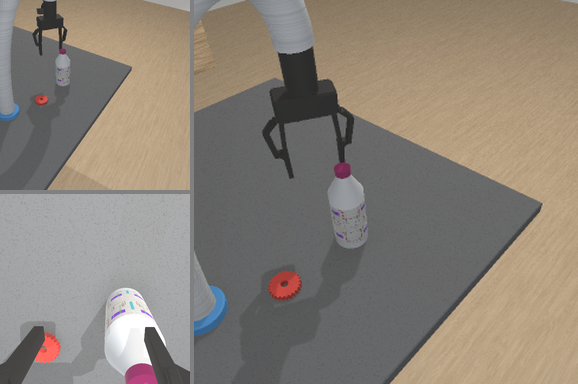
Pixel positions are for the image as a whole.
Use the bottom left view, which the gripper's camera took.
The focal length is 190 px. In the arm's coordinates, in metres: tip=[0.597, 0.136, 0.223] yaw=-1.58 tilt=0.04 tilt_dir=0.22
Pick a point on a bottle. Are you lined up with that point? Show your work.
Bottle: at (129, 336)
Spot straight below the gripper: (101, 285)
Error right in the picture ~ 0.033 m
Error up in the picture ~ -0.014 m
Picture right, in the arm's axes = (cos(yaw), sin(yaw)) = (cos(-1.58), sin(-1.58)) = (-0.009, -1.000)
Picture up, in the arm's axes = (-sin(yaw), cos(yaw)) = (1.000, -0.009)
Move = error right * picture right + error up * picture up = 0.033 * (-0.009, -1.000) + (-0.014) * (1.000, -0.009) = (-0.014, -0.033) m
Target = tip + move = (0.597, 0.136) + (-0.014, -0.033) = (0.583, 0.103) m
Length of the move = sqrt((-0.014)**2 + (-0.033)**2) = 0.036 m
Lined up (within 0.02 m)? 0.036 >= 0.02, so no
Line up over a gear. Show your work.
Gear: at (50, 350)
Spot straight below the gripper: (101, 285)
Error right in the picture ~ -0.093 m
Error up in the picture ~ -0.120 m
Picture right, in the arm's axes = (cos(yaw), sin(yaw)) = (cos(-1.58), sin(-1.58)) = (-0.009, -1.000)
Picture up, in the arm's axes = (-sin(yaw), cos(yaw)) = (1.000, -0.009)
Move = error right * picture right + error up * picture up = -0.093 * (-0.009, -1.000) + (-0.120) * (1.000, -0.009) = (-0.119, 0.094) m
Target = tip + move = (0.597, 0.136) + (-0.119, 0.094) = (0.478, 0.230) m
Length of the move = sqrt((-0.119)**2 + 0.094**2) = 0.152 m
Lined up before moving (within 0.02 m)? 0.152 >= 0.02, so no
